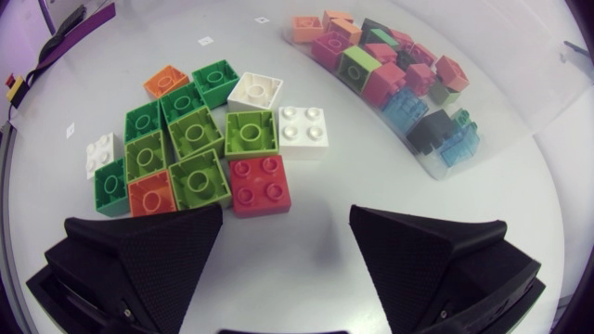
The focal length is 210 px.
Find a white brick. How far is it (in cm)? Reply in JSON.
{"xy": [302, 123], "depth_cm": 13.8}
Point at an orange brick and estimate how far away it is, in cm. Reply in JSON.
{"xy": [170, 79], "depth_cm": 14.9}
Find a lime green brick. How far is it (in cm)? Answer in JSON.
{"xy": [251, 128], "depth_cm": 13.2}
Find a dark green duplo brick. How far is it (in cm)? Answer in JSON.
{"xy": [215, 77], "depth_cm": 15.6}
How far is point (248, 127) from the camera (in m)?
0.132
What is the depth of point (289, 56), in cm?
20.3
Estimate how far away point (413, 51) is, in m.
0.104
